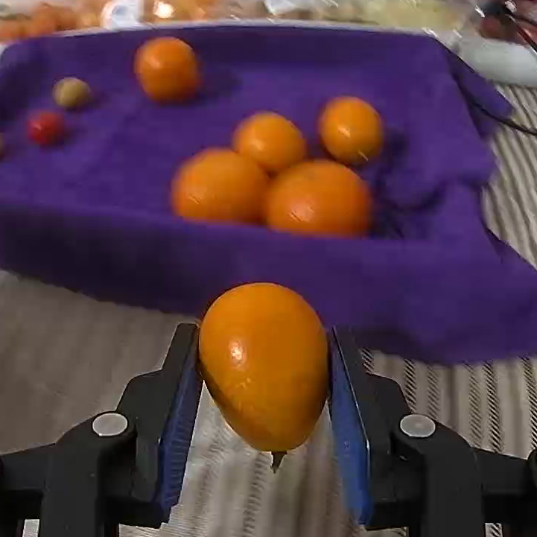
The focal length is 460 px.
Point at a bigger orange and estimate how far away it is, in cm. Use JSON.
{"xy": [219, 184], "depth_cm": 18.4}
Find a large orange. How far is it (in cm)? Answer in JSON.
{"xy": [261, 348], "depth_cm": 9.8}
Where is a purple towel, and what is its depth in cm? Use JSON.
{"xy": [78, 214], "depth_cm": 17.1}
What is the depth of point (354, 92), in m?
0.28
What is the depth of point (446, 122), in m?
0.20
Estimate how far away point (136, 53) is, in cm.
32.8
